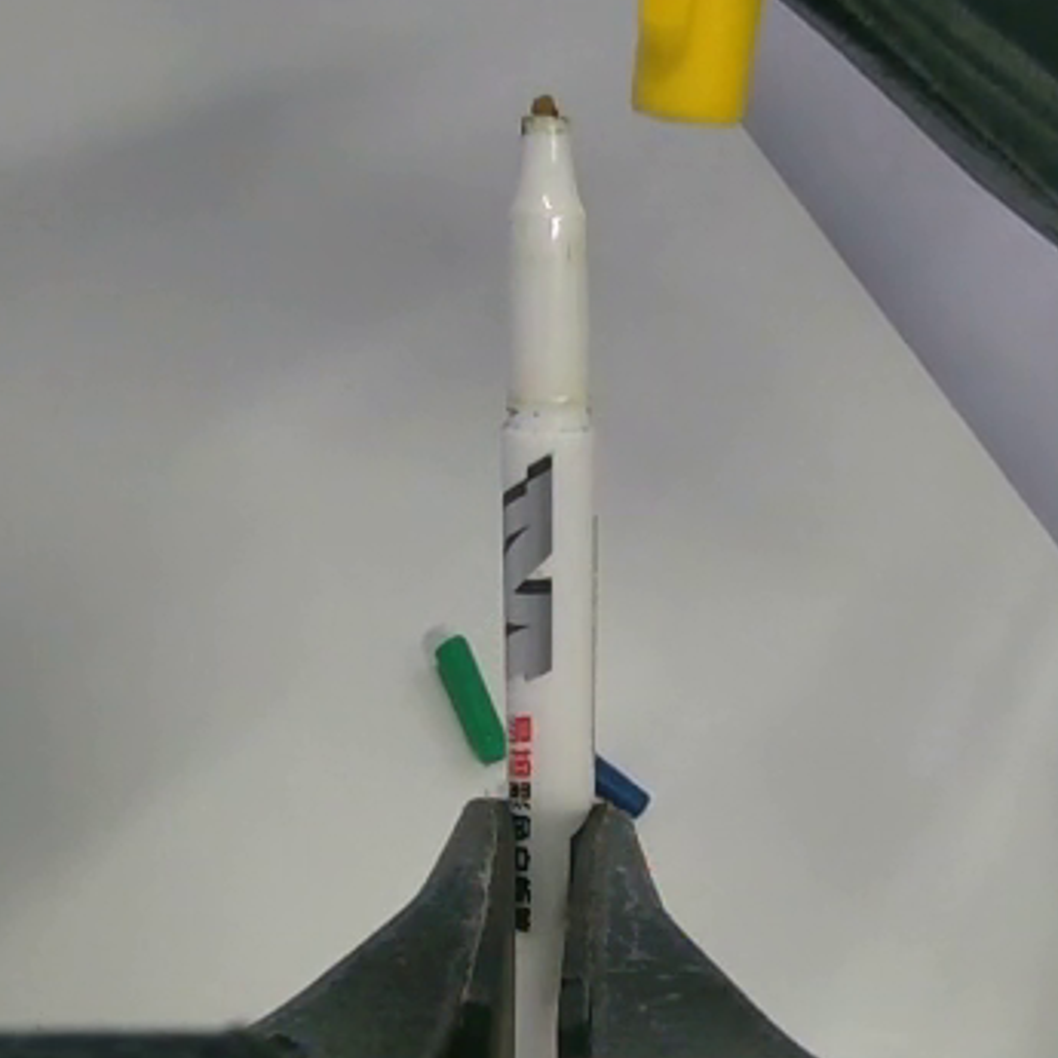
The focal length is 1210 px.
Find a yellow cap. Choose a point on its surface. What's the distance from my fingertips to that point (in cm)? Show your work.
Where the fingertips would meet: at (619, 847), depth ≈ 14.9 cm
Yellow cap: at (700, 38), depth ≈ 10.7 cm
Ahead = object depth - fingertip depth = 10.7 - 14.9 = -4.2 cm
Right of the fingertips ≈ 0.7 cm
Down from the fingertips ≈ -7.8 cm
Distance = √(ahead² + right² + down²) = √((-4.2)² + 0.7² + (-7.8)²) = 8.9 cm
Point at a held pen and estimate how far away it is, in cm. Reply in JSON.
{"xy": [547, 507], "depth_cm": 12.2}
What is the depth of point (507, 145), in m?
0.520
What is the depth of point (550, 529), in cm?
12.3
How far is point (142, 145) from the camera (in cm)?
40.6
